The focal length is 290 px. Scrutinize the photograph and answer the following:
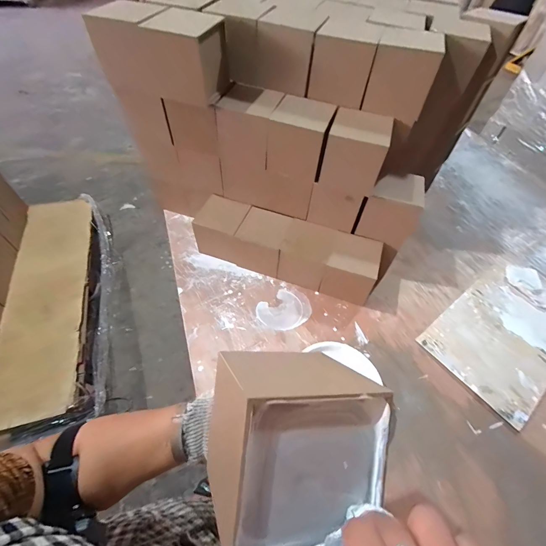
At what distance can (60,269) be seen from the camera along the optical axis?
4.954 ft

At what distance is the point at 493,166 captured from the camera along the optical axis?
1.070m

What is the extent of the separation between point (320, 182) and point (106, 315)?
1272 mm

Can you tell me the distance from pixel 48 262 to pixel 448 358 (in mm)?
1778

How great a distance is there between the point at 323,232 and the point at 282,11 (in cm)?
44.0

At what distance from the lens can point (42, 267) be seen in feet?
4.863

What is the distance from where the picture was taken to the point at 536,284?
0.729m

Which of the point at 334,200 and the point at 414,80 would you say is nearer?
the point at 414,80

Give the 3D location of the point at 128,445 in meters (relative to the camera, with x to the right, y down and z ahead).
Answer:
(-0.140, 0.168, 0.285)

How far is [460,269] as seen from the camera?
77.3cm

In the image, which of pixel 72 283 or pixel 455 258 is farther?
pixel 72 283

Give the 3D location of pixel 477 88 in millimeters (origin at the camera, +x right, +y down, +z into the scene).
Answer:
(460, -414, 660)

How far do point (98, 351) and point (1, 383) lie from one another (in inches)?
13.01

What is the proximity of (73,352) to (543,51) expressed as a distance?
2633 millimetres

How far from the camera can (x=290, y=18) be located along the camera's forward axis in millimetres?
566

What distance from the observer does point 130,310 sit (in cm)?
145.4

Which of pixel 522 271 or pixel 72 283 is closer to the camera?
pixel 522 271

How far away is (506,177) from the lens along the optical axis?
102.8 cm

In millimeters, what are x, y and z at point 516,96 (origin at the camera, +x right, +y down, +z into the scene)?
(1366, -991, 1648)

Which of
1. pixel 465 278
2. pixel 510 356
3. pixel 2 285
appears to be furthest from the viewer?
pixel 2 285

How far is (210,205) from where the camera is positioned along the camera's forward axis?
723 mm

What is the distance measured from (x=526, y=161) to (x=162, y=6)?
2.110 meters

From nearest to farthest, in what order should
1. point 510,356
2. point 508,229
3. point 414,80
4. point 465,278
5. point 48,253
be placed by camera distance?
point 414,80
point 510,356
point 465,278
point 508,229
point 48,253
